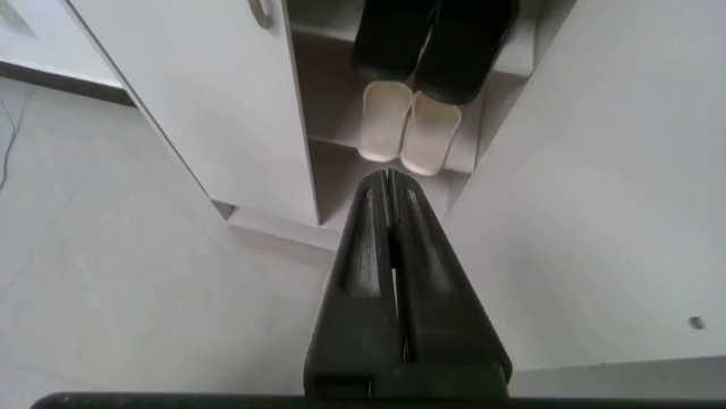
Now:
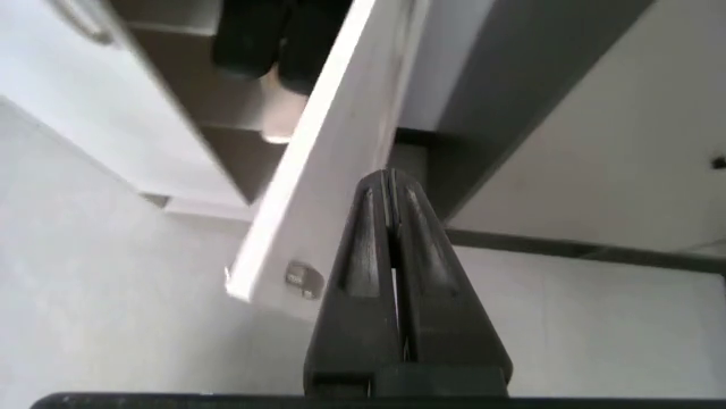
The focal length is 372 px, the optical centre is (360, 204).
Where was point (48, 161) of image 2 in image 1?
[141, 162]
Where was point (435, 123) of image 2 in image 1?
hidden
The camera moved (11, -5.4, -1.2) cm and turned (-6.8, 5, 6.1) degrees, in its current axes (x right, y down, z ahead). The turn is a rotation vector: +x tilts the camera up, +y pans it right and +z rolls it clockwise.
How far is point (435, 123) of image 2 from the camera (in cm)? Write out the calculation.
Same point in image 1: hidden, so can't triangulate
Estimated depth ~ 96.0 cm
